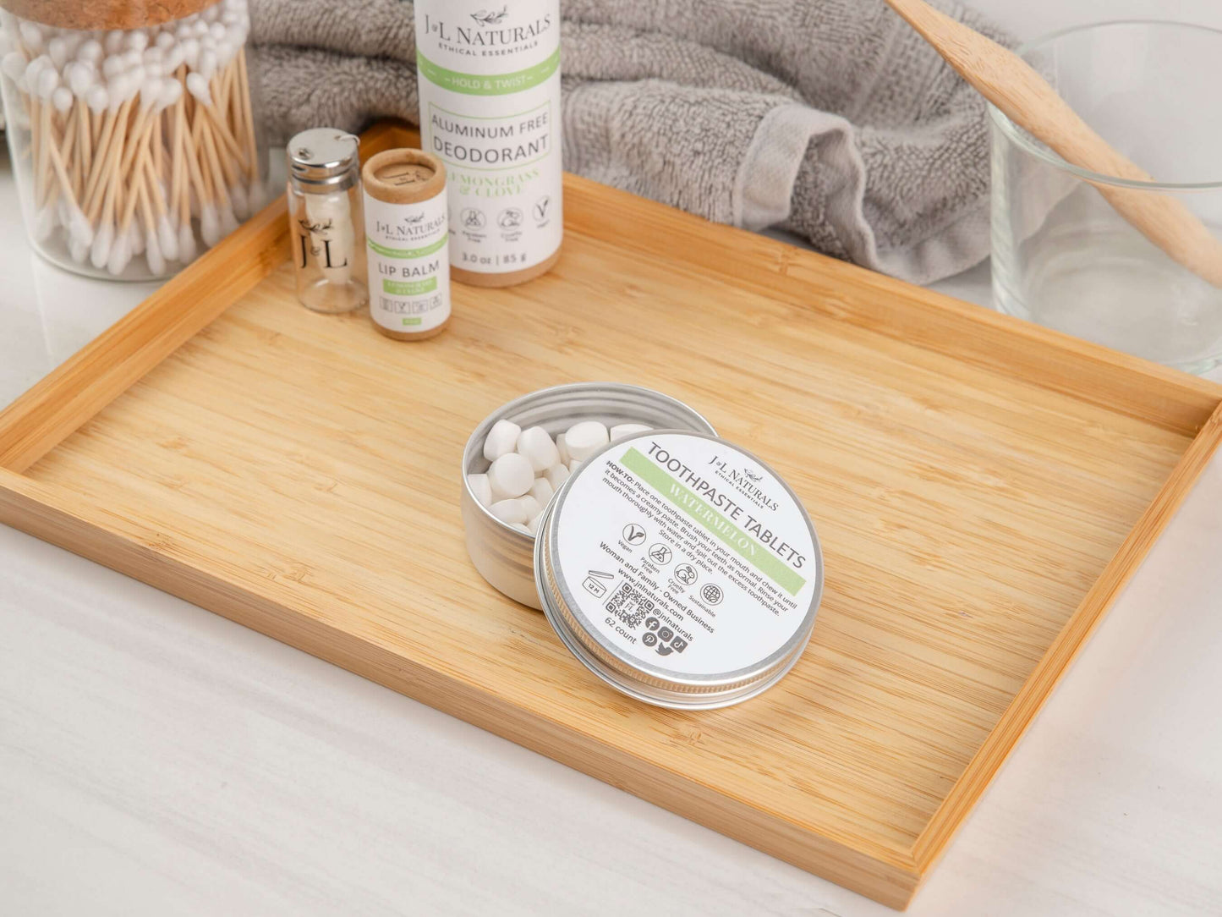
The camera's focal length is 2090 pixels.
4 centimetres: is the round metal tin near (686, 557) wider than that?
(a) No
(b) Yes
b
What's the camera's distance to the round metal tin near (686, 557)?
(a) 58.1 centimetres
(b) 97.2 centimetres
a
